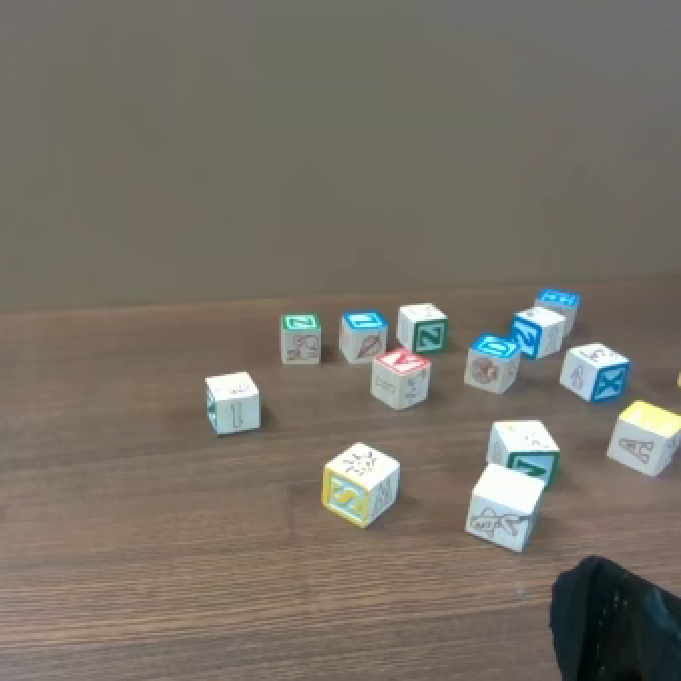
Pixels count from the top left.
Prompt: If the whitish cube at column 360, row 479 and the blue-faced cube at column 597, row 368 were swept leftward together in the camera's view, which of the blue-faced cube at column 597, row 368 or the whitish cube at column 360, row 479 would be at the back, liable to be bumped from behind?
Response: the blue-faced cube

Prompt: A vertical line starts at the photo's centre and slides sideways. To cross the blue-faced cube at column 597, row 368 before reaching a side edge, which way should it slide, right or left?
Response: right

Prompt: Along the image's horizontal, which way should someone push the whitish cube at column 360, row 479 to move it toward the pale cube at column 649, row 428, left or right?
Response: right

